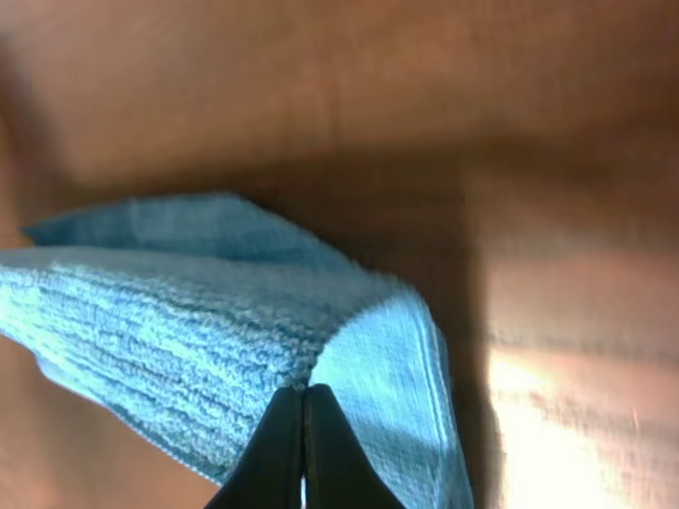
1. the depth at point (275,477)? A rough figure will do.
0.06 m.
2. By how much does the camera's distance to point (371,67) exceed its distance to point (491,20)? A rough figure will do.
0.02 m.
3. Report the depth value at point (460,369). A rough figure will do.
0.14 m.
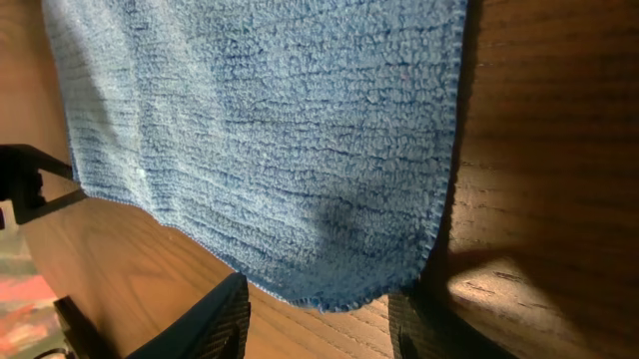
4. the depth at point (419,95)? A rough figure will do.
0.08 m.
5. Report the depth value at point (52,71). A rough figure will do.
0.27 m.
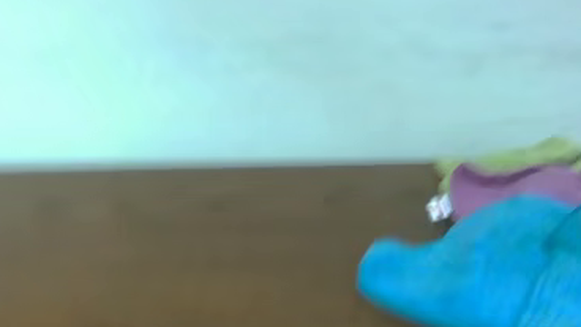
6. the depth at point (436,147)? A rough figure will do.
0.65 m.
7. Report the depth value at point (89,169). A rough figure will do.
0.66 m.
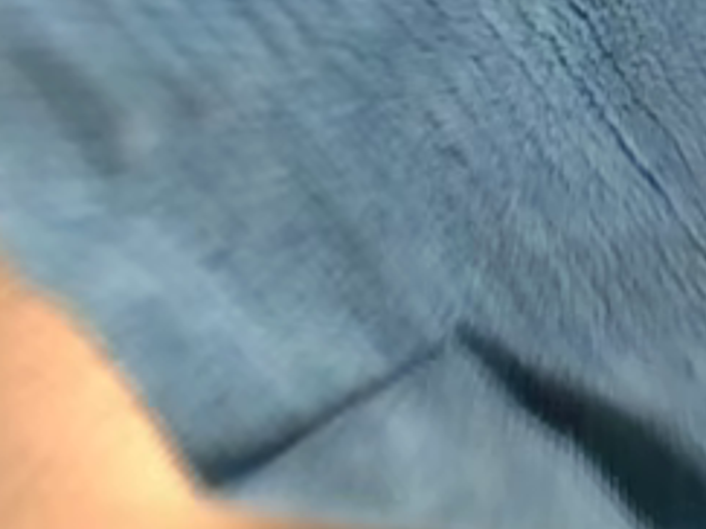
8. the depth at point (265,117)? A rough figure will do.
0.21 m.
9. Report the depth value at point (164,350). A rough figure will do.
0.24 m.
